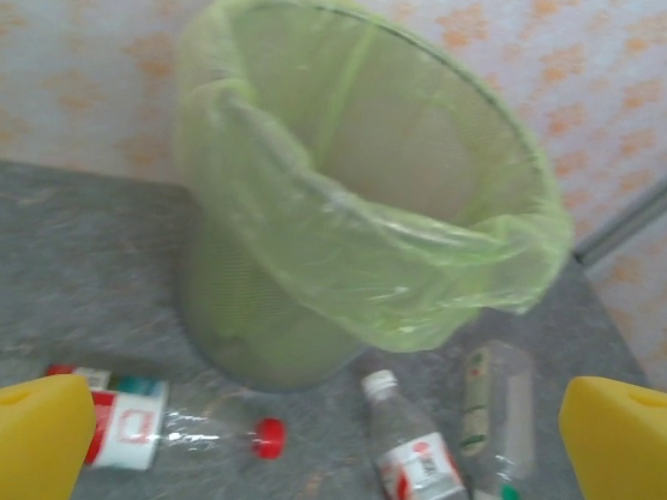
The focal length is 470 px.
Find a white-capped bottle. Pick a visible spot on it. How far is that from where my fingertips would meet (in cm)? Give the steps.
Where the fingertips would meet: at (326, 398), depth ≈ 9.4 cm
White-capped bottle: at (415, 463), depth ≈ 40.4 cm
Ahead = object depth - fingertip depth = 40.4 - 9.4 = 31.0 cm
Right of the fingertips ≈ 8.1 cm
Down from the fingertips ≈ 17.1 cm
Straight-line distance = √(ahead² + right² + down²) = √(31.0² + 8.1² + 17.1²) = 36.3 cm
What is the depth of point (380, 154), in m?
0.48
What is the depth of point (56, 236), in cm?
47.5
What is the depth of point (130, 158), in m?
0.55
